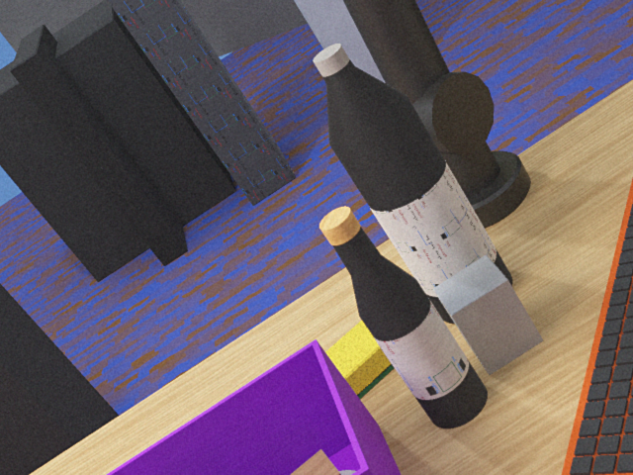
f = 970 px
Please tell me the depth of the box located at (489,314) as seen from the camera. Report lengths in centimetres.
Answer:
about 88.7cm
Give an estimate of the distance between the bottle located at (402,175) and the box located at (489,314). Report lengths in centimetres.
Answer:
about 15.2cm
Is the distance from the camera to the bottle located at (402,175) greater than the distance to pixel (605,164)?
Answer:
no
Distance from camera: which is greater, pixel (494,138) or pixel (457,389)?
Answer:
pixel (494,138)
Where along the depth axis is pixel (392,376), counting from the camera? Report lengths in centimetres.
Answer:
about 99.6cm
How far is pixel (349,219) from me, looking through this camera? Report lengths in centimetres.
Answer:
about 79.9cm
